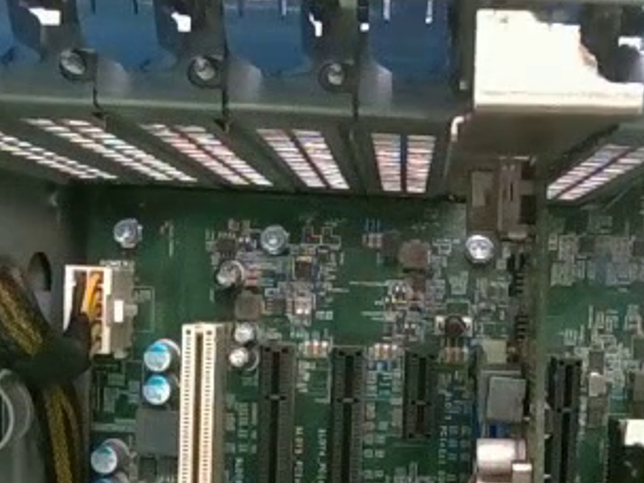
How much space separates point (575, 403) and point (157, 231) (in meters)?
0.128

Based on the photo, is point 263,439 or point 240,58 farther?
point 263,439

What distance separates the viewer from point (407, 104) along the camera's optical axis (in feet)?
0.441

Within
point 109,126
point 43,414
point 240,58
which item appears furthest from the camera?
point 43,414

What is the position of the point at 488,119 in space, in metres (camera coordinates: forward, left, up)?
(0.130, -0.026, 0.019)

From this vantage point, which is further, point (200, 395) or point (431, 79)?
point (200, 395)

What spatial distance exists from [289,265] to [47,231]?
6.5 centimetres

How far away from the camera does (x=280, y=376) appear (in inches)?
9.23

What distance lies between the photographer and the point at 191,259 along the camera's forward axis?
246 mm

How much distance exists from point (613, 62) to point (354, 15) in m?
0.039

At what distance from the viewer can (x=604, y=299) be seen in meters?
0.233

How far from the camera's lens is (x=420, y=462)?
0.772 ft

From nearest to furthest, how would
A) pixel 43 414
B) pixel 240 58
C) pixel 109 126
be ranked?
1. pixel 240 58
2. pixel 109 126
3. pixel 43 414

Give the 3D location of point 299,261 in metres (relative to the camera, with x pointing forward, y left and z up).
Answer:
(0.243, 0.006, -0.006)

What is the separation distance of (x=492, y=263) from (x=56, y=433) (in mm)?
129

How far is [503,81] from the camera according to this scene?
0.121 meters

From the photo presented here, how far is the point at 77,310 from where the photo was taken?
0.708ft

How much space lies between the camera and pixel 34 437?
0.749 feet

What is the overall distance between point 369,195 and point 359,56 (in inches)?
4.39

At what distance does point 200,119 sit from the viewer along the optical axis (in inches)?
5.78

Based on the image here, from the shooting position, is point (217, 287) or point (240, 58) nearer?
point (240, 58)

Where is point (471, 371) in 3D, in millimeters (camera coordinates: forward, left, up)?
(235, -43, -37)
